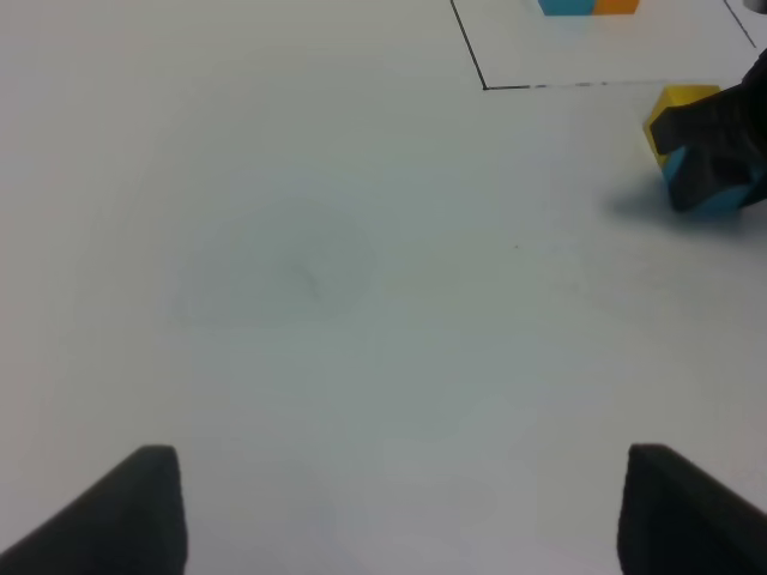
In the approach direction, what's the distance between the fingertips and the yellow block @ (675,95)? Close to 401mm.
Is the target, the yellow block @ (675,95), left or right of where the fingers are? From what I can see, right.
